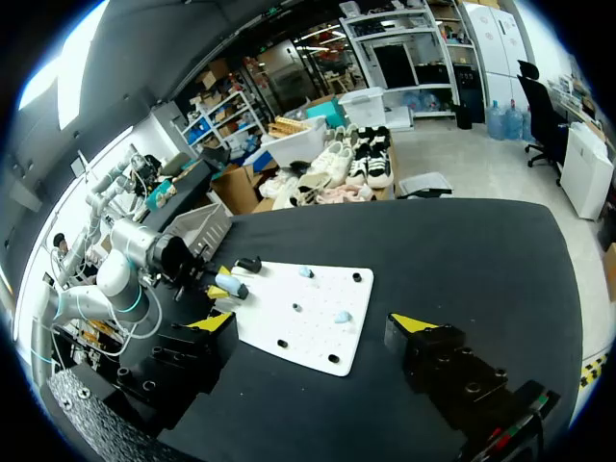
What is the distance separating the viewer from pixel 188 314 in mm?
402

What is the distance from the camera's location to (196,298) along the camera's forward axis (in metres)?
0.423

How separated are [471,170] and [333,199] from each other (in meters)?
1.568

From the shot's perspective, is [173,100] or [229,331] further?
[173,100]

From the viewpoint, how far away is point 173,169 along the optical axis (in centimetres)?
280.3

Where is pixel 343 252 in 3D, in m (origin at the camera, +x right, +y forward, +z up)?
(0.053, 0.348, -0.019)

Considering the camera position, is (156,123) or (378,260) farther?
(156,123)

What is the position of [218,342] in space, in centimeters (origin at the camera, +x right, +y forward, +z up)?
(-4.2, 7.6, -4.5)

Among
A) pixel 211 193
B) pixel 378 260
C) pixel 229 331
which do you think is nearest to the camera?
pixel 229 331

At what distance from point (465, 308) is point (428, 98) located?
307.9 centimetres

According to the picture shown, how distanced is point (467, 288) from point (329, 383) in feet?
0.731

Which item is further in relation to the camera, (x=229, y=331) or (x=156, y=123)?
(x=156, y=123)

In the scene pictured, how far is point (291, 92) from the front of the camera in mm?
3228

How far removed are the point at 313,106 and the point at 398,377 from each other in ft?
5.484

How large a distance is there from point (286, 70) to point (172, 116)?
9.879ft

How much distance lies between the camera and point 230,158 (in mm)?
3522

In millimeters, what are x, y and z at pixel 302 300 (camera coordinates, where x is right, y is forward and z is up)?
(-15, 305, -92)

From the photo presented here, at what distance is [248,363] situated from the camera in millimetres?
272

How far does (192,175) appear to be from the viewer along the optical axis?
127.2 cm

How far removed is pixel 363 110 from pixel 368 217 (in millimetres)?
1108

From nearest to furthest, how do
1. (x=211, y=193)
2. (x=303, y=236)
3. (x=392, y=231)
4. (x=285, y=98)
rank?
(x=392, y=231) → (x=303, y=236) → (x=211, y=193) → (x=285, y=98)

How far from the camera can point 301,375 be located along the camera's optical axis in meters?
0.233

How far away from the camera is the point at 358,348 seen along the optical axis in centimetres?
23.1
